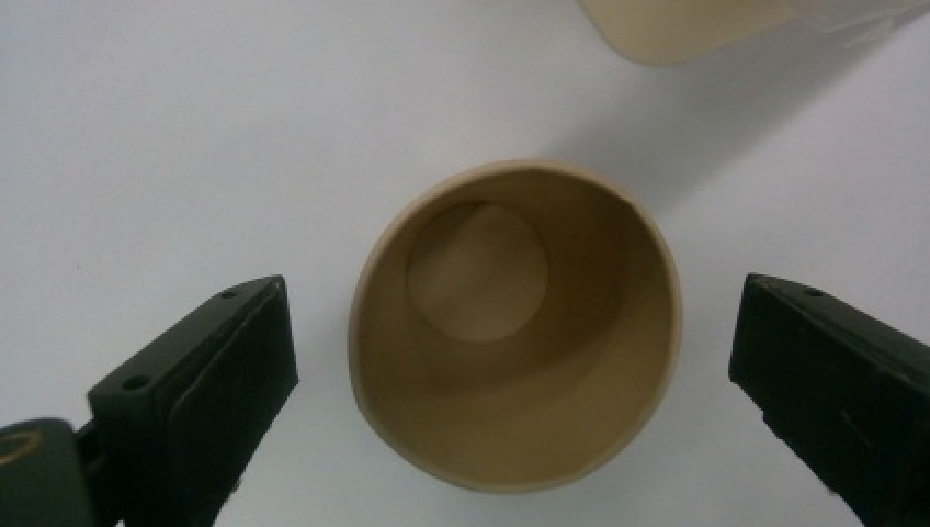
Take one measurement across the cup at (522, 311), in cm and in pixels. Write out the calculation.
True size ≈ 7.3 cm
Endpoints: (441, 474), (591, 174)
Apparent size = √((591 − 441)² + (474 − 174)²) = 335 px
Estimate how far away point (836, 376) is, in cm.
7.0
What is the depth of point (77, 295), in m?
0.171
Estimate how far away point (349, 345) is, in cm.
9.7
